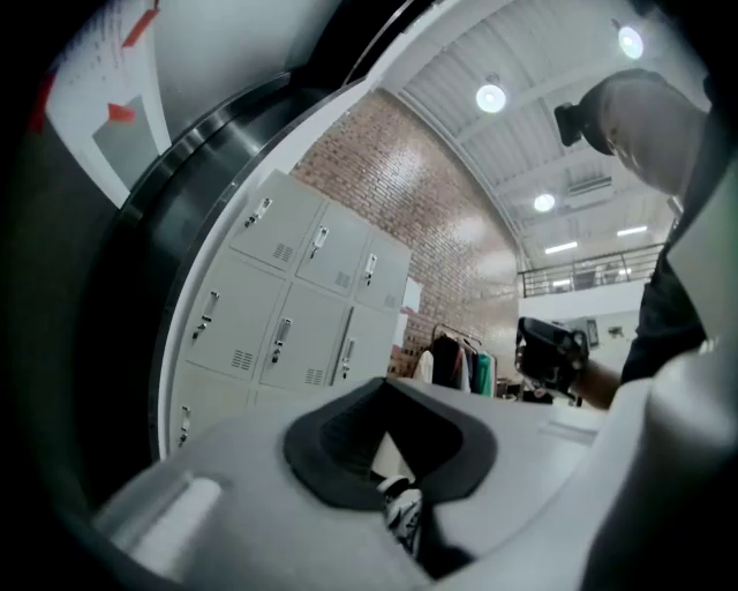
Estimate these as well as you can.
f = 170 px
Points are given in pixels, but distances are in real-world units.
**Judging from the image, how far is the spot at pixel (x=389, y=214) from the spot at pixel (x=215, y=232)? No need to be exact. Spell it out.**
One hundred forty centimetres.

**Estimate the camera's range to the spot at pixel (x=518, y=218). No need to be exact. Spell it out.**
Three hundred eighty-six centimetres.

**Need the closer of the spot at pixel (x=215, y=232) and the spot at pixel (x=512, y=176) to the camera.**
The spot at pixel (x=215, y=232).

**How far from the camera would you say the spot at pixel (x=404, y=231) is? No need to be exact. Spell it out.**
One hundred sixty-three centimetres.

